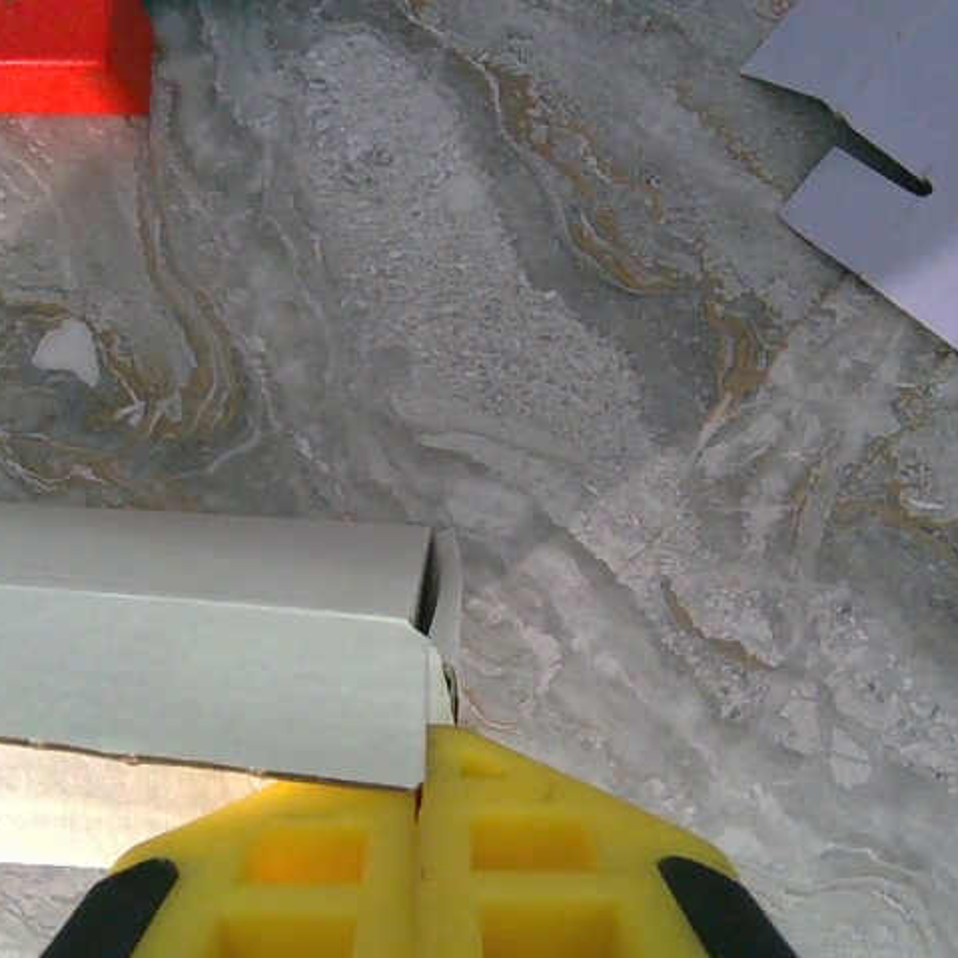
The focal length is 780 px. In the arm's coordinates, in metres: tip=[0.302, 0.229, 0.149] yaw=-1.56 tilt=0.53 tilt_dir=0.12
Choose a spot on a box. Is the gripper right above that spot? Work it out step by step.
Box: pixel (106, 649)
Where the gripper would land: (442, 641)
Gap right in the image ≈ -0.035 m
Gap up in the image ≈ 0.016 m
Image right, in the arm's axes = (cos(yaw), sin(yaw)) = (cos(-1.56), sin(-1.56)) = (0.011, -1.000)
Image up, in the arm's axes = (-sin(yaw), cos(yaw)) = (1.000, 0.011)
Move = gap right × image right + gap up × image up = -0.035 × (0.011, -1.000) + 0.016 × (1.000, 0.011) = (0.016, 0.035) m
Target = tip + move = (0.302, 0.229) + (0.016, 0.035) = (0.318, 0.264) m
Length of the move = √(0.016² + 0.035²) = 0.038 m
Lined up (within 0.02 m)? 0.038 ≥ 0.02, so no
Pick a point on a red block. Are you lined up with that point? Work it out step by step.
Red block: pixel (26, 54)
Where the gripper would land: (442, 641)
Gap right in the image ≈ -0.107 m
Gap up in the image ≈ 0.161 m
Image right, in the arm's axes = (cos(yaw), sin(yaw)) = (cos(-1.56), sin(-1.56)) = (0.011, -1.000)
Image up, in the arm's axes = (-sin(yaw), cos(yaw)) = (1.000, 0.011)
Move = gap right × image right + gap up × image up = -0.107 × (0.011, -1.000) + 0.161 × (1.000, 0.011) = (0.160, 0.109) m
Target = tip + move = (0.302, 0.229) + (0.160, 0.109) = (0.462, 0.338) m
Length of the move = √(0.160² + 0.109²) = 0.194 m
Lined up (within 0.02 m)? 0.194 ≥ 0.02, so no
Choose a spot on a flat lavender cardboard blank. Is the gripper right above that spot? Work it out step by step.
Flat lavender cardboard blank: pixel (945, 180)
Where the gripper would land: (442, 641)
Gap right in the image ≈ 0.139 m
Gap up in the image ≈ 0.125 m
Image right, in the arm's axes = (cos(yaw), sin(yaw)) = (cos(-1.56), sin(-1.56)) = (0.011, -1.000)
Image up, in the arm's axes = (-sin(yaw), cos(yaw)) = (1.000, 0.011)
Move = gap right × image right + gap up × image up = 0.139 × (0.011, -1.000) + 0.125 × (1.000, 0.011) = (0.127, -0.138) m
Target = tip + move = (0.302, 0.229) + (0.127, -0.138) = (0.429, 0.091) m
Length of the move = √(0.127² + (-0.138)²) = 0.188 m
Lined up (within 0.02 m)? 0.188 ≥ 0.02, so no
